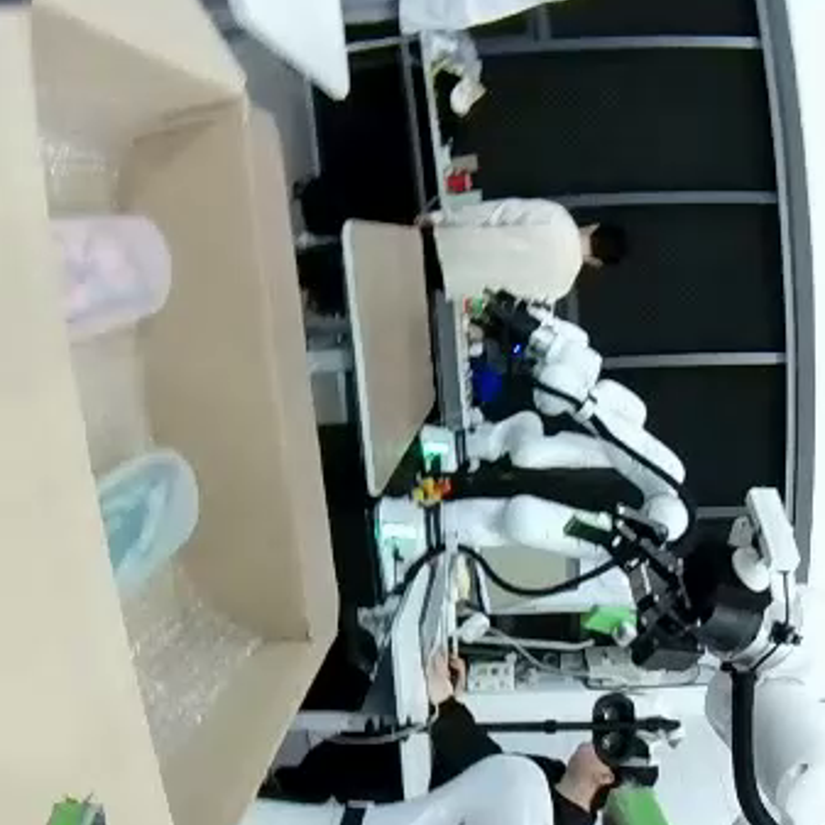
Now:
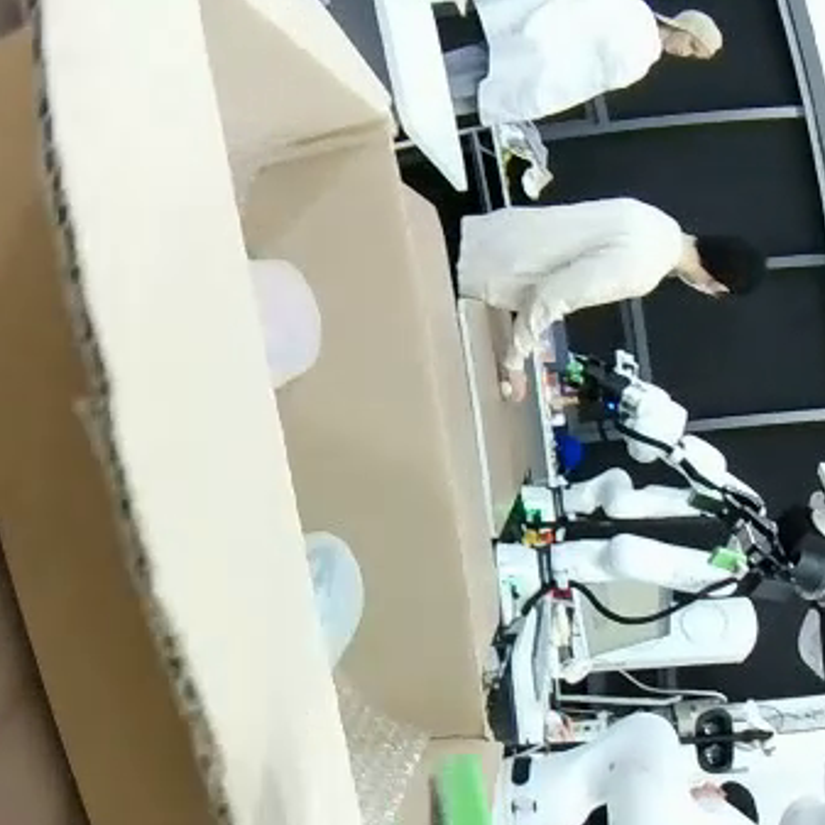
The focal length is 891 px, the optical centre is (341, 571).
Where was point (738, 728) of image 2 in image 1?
[641, 713]
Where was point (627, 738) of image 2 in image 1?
[484, 789]
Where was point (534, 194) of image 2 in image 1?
[464, 109]
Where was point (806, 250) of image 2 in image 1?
[753, 187]
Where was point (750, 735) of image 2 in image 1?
[654, 724]
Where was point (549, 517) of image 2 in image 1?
[449, 465]
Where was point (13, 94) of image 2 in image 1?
out of view
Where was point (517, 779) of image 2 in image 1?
out of view
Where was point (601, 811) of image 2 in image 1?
out of view
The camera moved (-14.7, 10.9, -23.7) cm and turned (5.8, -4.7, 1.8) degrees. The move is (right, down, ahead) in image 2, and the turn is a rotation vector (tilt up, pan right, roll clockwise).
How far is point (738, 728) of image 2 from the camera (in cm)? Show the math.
Same point in image 1: (641, 713)
Lens distortion: too large to triangulate
Estimated depth ≈ 217.0 cm
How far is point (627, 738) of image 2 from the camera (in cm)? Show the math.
Same point in image 1: (484, 789)
Lens distortion: too large to triangulate
Estimated depth ≈ 117.3 cm
